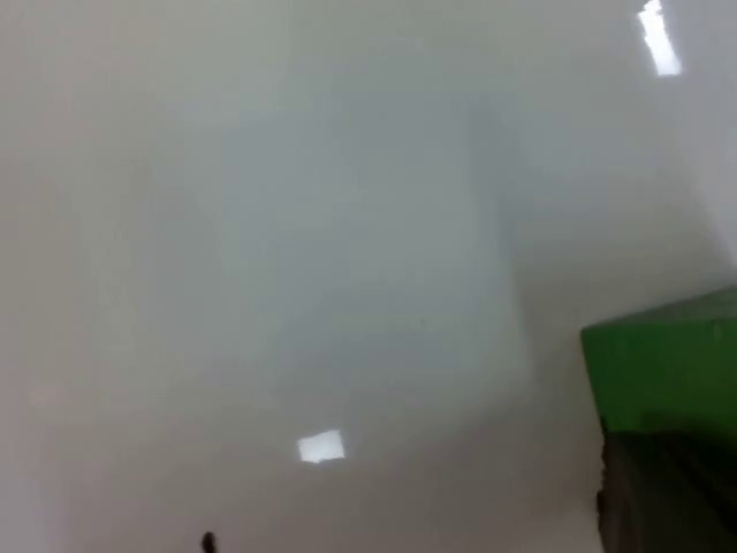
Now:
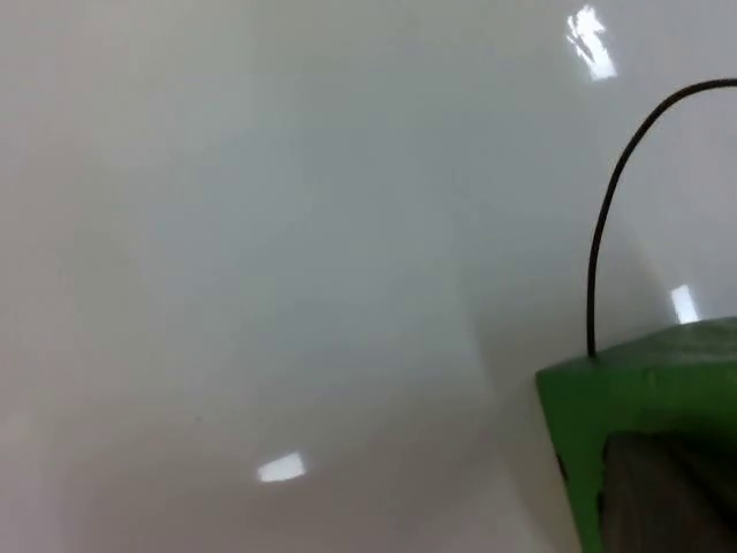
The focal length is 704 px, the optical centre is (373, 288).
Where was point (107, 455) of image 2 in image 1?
[322, 356]
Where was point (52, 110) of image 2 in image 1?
[282, 24]
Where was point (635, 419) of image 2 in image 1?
moved
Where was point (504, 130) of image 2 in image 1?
[684, 80]
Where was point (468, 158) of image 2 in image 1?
[649, 104]
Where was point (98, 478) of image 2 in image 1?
[314, 377]
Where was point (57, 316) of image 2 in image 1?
[282, 221]
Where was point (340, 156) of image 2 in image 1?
[532, 91]
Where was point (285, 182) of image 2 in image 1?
[482, 112]
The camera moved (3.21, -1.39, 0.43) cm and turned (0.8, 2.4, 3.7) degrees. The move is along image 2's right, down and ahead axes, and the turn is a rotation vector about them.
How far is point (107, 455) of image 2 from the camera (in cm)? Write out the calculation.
Same point in image 1: (322, 356)
Lens distortion: small
Without the rotation = (322, 356) rotated by (-0.8, -2.4, -3.7) degrees = (297, 370)
Shift in x = 297 - 107 = 190 px
Pixels from centre = 297 - 373 = -76 px
Depth = (focal length * move right - pixels from centre * move ahead) / shift = (704 * 3.21 - (-76) * 0.43) / 190 = (2259.84 - (-32.68)) / 190 = 2292.52 / 190 = 12.1 cm
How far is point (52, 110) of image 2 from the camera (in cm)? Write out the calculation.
Same point in image 1: (282, 24)
Lens distortion: small
Without the rotation = (282, 24) rotated by (-0.8, -2.4, -3.7) degrees = (236, 41)
Shift in x = 236 - 52 = 184 px
Pixels from centre = 236 - 373 = -137 px
Depth = (focal length * move right - pixels from centre * move ahead) / shift = (704 * 3.21 - (-137) * 0.43) / 184 = (2259.84 - (-58.91)) / 184 = 2318.75 / 184 = 12.6 cm
